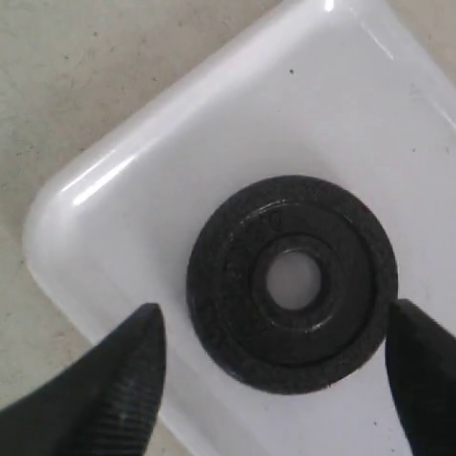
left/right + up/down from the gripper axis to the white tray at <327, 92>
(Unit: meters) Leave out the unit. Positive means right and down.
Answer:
(0.025, -0.045)
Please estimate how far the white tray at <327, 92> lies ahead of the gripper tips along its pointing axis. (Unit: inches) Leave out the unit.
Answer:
5.1
